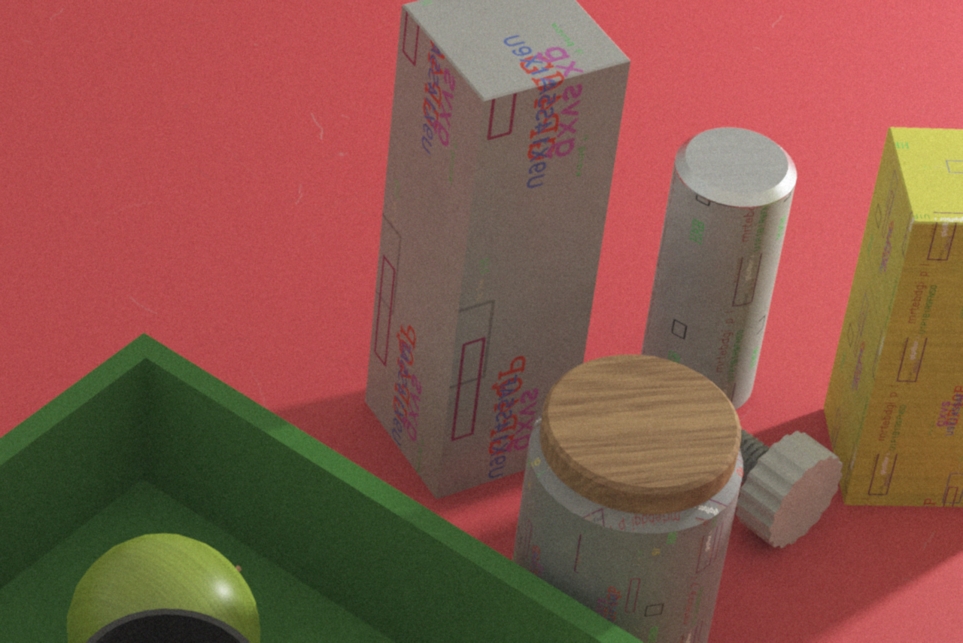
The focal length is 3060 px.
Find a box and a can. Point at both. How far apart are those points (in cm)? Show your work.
Box: pixel (489, 227), depth ~ 124.2 cm
Can: pixel (720, 256), depth ~ 132.4 cm
Gap in the image plane ~ 10.1 cm
Depth gap = 132.4 - 124.2 = 8.2 cm
Straight-line distance = sqrt(gap in the image plane**2 + depth gap**2) = sqrt(10.1**2 + 8.2**2) = 13.0 cm
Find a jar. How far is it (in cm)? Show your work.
Pixel: (633, 494)
Edges: (602, 616), (657, 357)
Size in pixels = sqrt((657 - 602)**2 + (616 - 357)**2) = 265 px
Actual size ~ 10.6 cm
Distance = focal length * actual size / size in pixels = 3060 * 10.6 / 265 = 122.4 cm
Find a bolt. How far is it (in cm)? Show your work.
Pixel: (785, 486)
Edges: (784, 546), (793, 433)
Size in pixels = sqrt((793 - 784)**2 + (546 - 433)**2) = 113 px
Actual size ~ 5.1 cm
Distance = focal length * actual size / size in pixels = 3060 * 5.1 / 113 = 138.1 cm
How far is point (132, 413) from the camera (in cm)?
129.5
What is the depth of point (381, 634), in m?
1.276
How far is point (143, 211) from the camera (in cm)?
146.6
